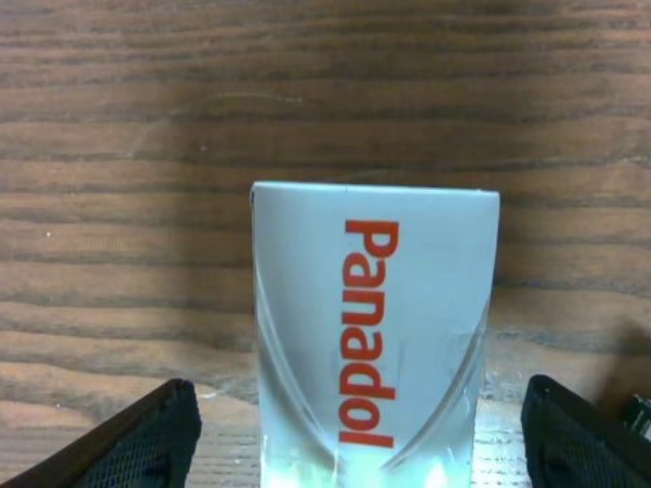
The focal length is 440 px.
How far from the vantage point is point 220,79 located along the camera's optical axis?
12.0 cm

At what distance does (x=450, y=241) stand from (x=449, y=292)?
0.010m

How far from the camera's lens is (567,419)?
7.3cm

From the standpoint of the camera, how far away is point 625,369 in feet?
0.378

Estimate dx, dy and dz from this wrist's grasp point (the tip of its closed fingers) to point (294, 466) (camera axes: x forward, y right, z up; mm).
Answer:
(2, -11, -15)

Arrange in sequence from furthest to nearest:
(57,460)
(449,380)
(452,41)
(452,41)
(449,380)
(57,460)

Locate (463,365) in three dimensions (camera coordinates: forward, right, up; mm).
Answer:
(88, 28, -25)

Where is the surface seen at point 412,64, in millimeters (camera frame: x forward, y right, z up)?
(112, 23, 46)

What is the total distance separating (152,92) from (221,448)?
0.344 ft

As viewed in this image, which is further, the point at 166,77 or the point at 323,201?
the point at 166,77

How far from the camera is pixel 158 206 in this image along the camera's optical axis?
0.127 metres

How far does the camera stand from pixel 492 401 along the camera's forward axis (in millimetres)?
121

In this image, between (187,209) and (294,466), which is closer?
(294,466)

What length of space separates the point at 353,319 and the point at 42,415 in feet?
0.372

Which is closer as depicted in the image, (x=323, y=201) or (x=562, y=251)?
(x=323, y=201)

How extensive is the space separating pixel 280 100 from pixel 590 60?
80 mm

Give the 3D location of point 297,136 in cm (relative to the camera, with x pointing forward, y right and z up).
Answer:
(11.9, -0.7, 2.9)

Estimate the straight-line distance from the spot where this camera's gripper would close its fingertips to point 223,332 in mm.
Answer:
48

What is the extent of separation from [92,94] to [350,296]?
9.4cm

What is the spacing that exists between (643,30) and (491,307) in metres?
0.079

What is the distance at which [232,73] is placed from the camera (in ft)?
0.390

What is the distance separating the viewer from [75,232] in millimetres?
131

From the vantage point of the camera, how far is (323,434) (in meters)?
0.093

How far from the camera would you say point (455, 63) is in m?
0.111

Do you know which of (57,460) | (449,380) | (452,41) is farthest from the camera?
(452,41)

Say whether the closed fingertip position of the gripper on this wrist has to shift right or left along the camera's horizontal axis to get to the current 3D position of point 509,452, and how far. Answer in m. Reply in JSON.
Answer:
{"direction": "right", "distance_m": 0.048}

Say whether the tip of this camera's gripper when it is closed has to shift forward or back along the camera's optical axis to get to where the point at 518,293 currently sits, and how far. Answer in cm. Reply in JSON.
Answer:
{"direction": "forward", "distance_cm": 2.1}
